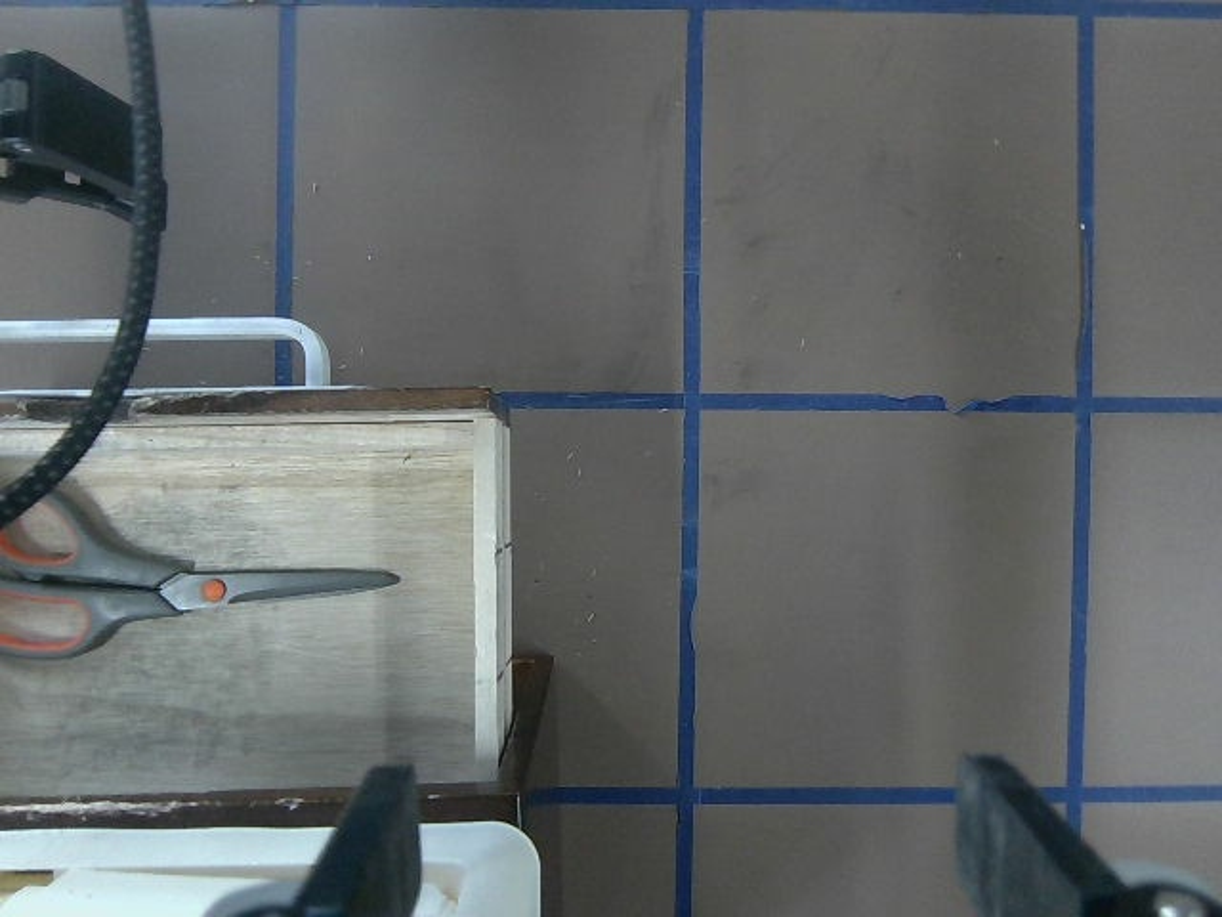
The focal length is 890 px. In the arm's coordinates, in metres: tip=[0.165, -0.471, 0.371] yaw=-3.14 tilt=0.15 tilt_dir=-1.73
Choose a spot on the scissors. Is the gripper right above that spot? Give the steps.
Scissors: pixel (65, 600)
Where the gripper would land: (627, 585)
Gap right in the image ≈ -0.261 m
Gap up in the image ≈ 0.009 m
Image right, in the arm's axes = (cos(yaw), sin(yaw)) = (cos(-3.14), sin(-3.14)) = (-1.000, -0.002)
Image up, in the arm's axes = (-sin(yaw), cos(yaw)) = (0.002, -1.000)
Move = gap right × image right + gap up × image up = -0.261 × (-1.000, -0.002) + 0.009 × (0.002, -1.000) = (0.261, -0.008) m
Goal = tip + move = (0.165, -0.471) + (0.261, -0.008) = (0.426, -0.479) m
Length of the move = √(0.261² + (-0.008)²) = 0.261 m
Lined up (within 0.02 m)? 0.261 ≥ 0.02, so no
